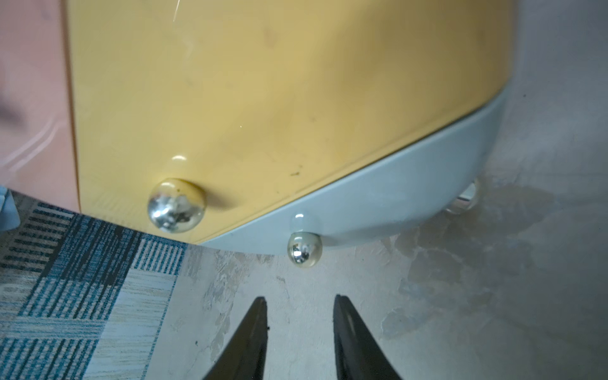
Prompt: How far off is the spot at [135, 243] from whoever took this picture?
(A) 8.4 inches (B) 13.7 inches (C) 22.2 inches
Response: (C) 22.2 inches

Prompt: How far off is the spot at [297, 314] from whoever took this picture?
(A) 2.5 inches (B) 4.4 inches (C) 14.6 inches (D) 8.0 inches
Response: (D) 8.0 inches

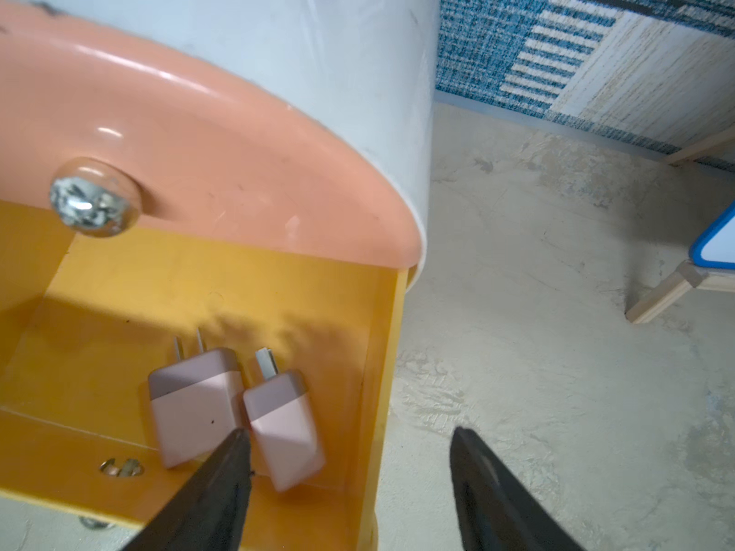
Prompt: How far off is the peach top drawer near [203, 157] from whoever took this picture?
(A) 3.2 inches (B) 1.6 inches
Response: (A) 3.2 inches

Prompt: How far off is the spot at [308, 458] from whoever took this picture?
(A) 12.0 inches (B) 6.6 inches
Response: (B) 6.6 inches

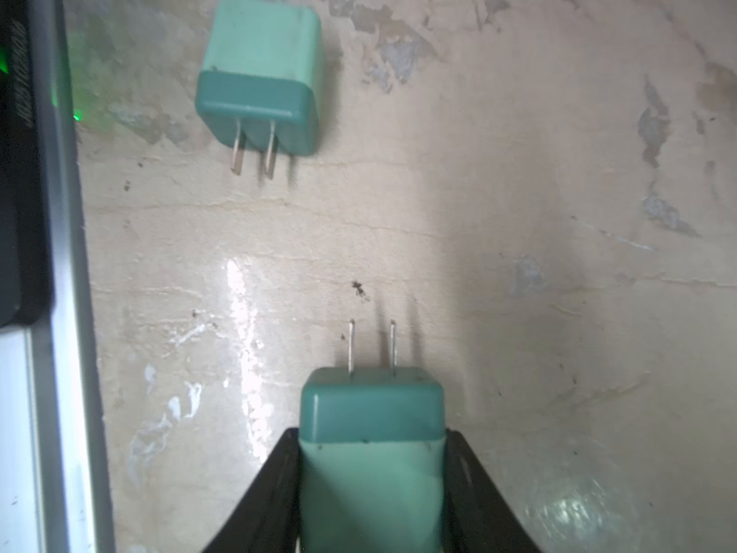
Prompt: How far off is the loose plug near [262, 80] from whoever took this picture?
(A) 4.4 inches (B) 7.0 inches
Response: (A) 4.4 inches

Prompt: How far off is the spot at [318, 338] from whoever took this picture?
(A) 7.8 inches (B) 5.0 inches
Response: (B) 5.0 inches

